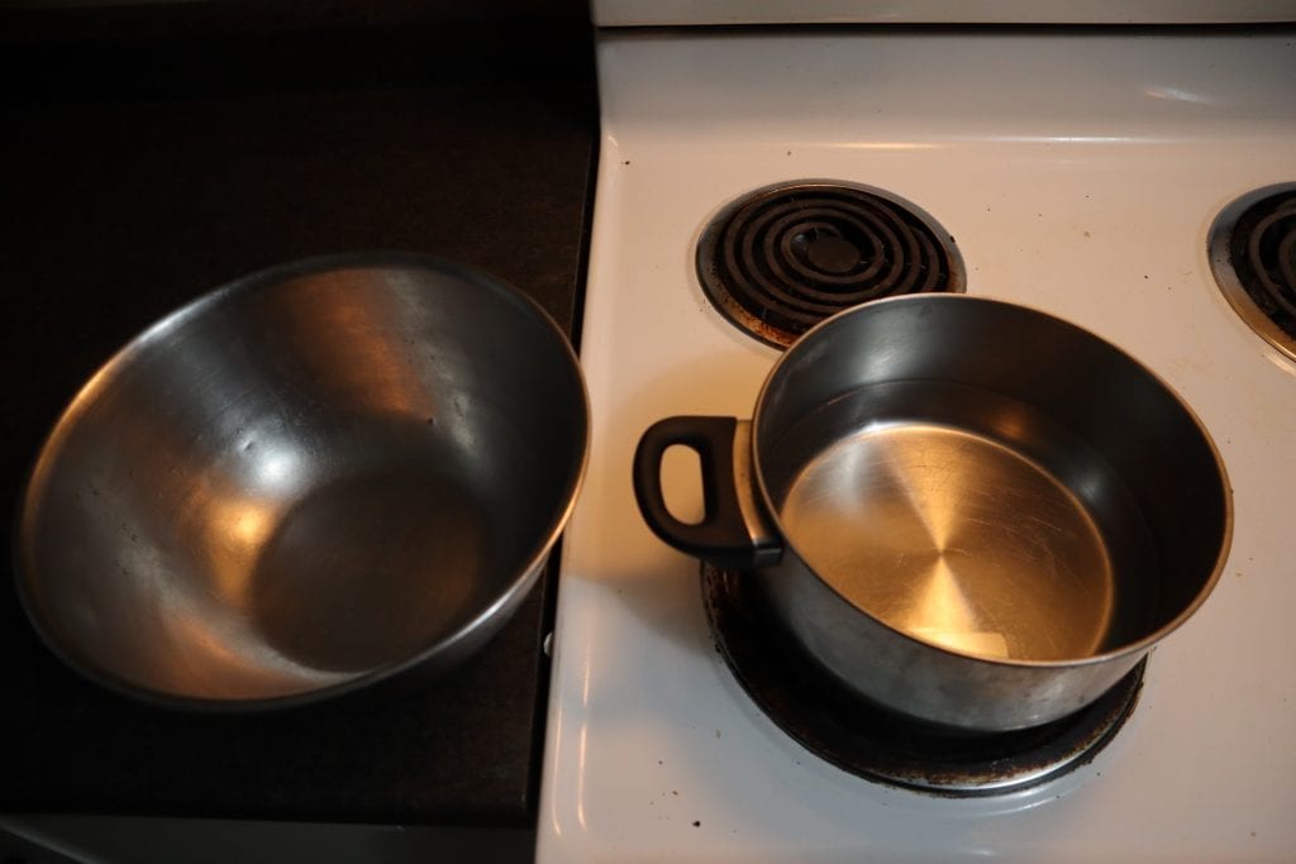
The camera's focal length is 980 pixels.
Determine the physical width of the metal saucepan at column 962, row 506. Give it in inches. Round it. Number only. 9
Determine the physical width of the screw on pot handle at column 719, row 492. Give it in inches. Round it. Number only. 2
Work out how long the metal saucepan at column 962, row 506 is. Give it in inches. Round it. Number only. 12
